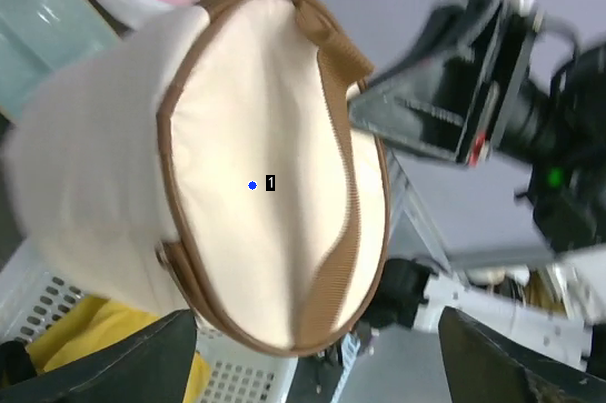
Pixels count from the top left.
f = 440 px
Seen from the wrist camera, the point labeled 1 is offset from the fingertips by 2.7 centimetres left.
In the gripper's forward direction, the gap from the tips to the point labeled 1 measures 6.2 centimetres.
